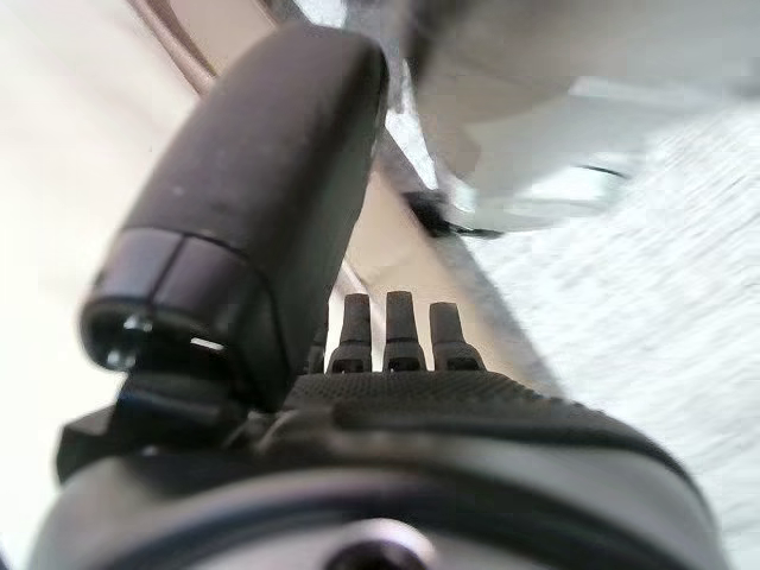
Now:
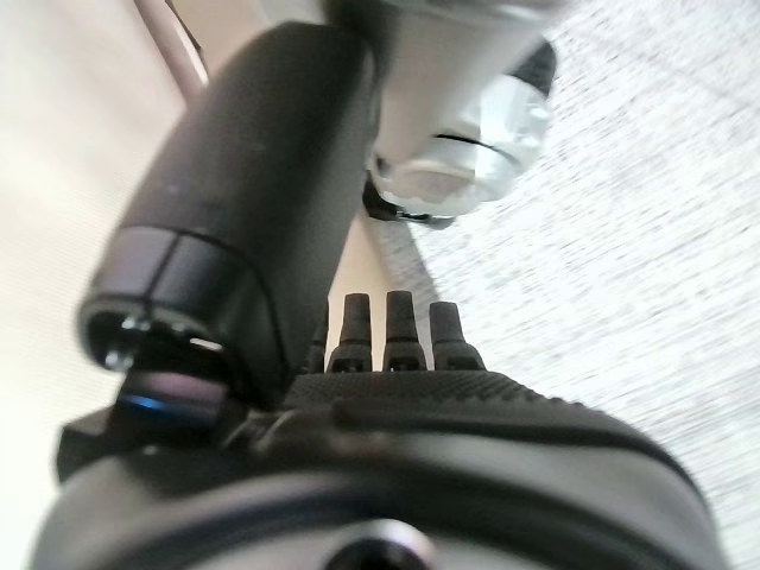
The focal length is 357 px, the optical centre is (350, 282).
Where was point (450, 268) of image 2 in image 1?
[518, 274]
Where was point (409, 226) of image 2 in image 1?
[467, 238]
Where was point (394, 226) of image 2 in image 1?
[452, 240]
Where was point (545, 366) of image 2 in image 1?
[639, 362]
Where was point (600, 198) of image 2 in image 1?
[670, 179]
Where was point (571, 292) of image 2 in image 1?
[655, 280]
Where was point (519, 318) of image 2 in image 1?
[602, 315]
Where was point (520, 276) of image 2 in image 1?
[596, 271]
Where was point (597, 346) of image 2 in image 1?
[693, 332]
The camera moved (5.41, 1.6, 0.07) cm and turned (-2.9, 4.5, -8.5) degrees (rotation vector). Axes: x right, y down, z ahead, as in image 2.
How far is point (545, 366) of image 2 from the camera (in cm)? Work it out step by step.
Same point in image 1: (639, 362)
Lens distortion: small
With the camera's turn undone = (639, 362) rotated by (2.9, -4.5, 8.5) degrees = (580, 376)
Parallax in x = 580 - 545 = 35 px
Pixels from centre = 580 - 350 = 230 px
Depth = (focal length * move right - pixels from centre * move ahead) / parallax = (357 * 5.41 - 230 * 0.07) / 35 = (1931.37 - 16.1) / 35 = 1915.27 / 35 = 54.7 cm
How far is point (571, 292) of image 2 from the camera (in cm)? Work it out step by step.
Same point in image 1: (655, 280)
Lens distortion: small
With the camera's turn undone = (655, 280) rotated by (2.9, -4.5, 8.5) degrees = (608, 303)
Parallax in x = 608 - 571 = 37 px
Pixels from centre = 608 - 350 = 258 px
Depth = (focal length * move right - pixels from centre * move ahead) / parallax = (357 * 5.41 - 258 * 0.07) / 37 = (1931.37 - 18.06) / 37 = 1913.31 / 37 = 51.7 cm
